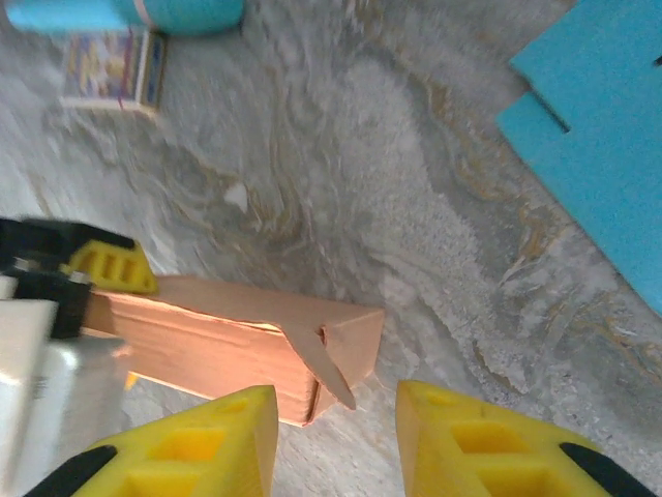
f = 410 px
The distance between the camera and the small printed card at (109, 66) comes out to 32 centimetres.
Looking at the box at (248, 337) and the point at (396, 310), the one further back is the point at (396, 310).
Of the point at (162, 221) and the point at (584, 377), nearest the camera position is the point at (584, 377).
